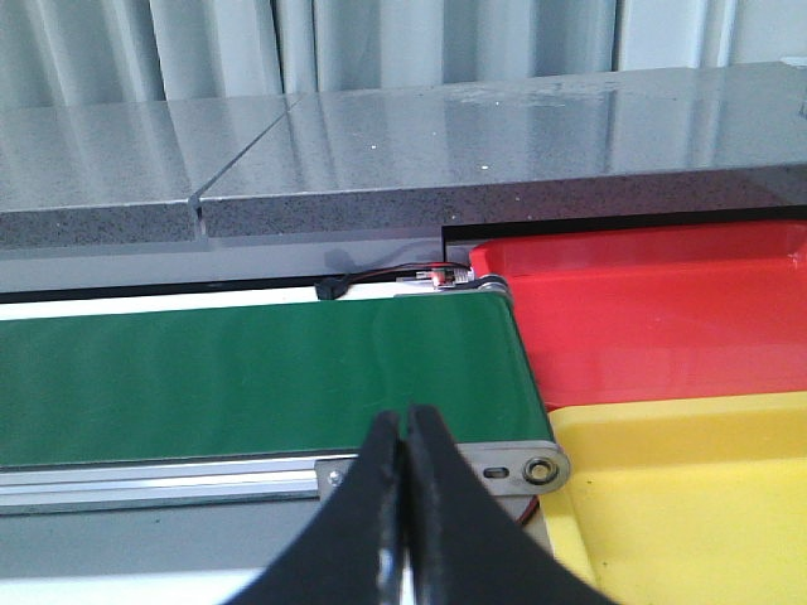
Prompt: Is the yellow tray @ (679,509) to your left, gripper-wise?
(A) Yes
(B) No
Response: (B) No

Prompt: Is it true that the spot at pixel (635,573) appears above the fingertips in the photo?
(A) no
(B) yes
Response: (A) no

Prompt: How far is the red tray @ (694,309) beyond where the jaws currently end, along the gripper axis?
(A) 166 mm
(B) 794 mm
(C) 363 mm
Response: (C) 363 mm

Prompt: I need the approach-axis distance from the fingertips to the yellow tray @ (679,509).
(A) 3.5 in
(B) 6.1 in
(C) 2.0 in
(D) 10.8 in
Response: (B) 6.1 in

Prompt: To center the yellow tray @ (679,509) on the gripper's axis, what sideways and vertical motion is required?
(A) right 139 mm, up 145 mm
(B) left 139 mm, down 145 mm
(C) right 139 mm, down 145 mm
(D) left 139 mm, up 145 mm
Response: (C) right 139 mm, down 145 mm

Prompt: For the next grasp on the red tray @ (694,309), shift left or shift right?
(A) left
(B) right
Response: (B) right

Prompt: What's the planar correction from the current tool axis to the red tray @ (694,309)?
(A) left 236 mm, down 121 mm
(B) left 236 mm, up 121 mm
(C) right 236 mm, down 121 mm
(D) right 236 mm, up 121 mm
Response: (C) right 236 mm, down 121 mm

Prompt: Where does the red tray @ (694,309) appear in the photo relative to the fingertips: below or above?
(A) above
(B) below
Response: (A) above

